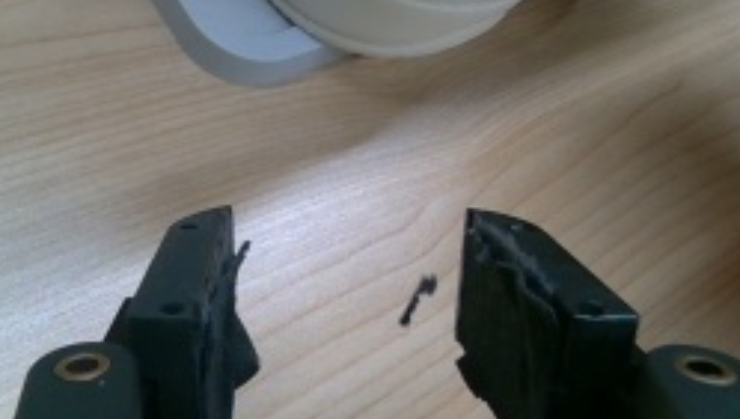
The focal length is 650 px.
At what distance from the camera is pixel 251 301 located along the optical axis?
163 mm

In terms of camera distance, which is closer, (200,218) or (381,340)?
(200,218)

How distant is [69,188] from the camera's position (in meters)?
0.15

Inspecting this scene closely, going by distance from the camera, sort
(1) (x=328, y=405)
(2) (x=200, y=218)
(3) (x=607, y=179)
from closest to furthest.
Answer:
(2) (x=200, y=218), (1) (x=328, y=405), (3) (x=607, y=179)

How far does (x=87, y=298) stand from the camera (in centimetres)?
14.4

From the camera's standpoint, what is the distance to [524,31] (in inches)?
10.24

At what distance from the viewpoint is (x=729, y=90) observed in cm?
30.9

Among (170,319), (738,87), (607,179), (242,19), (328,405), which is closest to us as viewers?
(170,319)

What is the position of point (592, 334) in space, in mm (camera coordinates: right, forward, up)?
(25, 78, -15)

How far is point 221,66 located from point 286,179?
0.122 ft

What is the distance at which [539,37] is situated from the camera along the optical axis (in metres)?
0.26

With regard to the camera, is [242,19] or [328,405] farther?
[242,19]

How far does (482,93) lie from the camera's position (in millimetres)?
235

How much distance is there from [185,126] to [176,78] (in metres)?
0.01

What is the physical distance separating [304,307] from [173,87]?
0.07 metres

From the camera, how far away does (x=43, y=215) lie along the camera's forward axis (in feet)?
0.48

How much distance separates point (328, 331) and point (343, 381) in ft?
0.04

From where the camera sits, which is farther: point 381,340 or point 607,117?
point 607,117

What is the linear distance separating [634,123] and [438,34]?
0.12 meters

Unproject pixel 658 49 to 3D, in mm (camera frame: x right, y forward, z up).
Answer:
(121, 297, 68)

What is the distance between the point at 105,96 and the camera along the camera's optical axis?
0.17 m

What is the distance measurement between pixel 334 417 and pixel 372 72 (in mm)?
111

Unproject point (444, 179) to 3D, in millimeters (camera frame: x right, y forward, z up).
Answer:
(23, 211, 9)
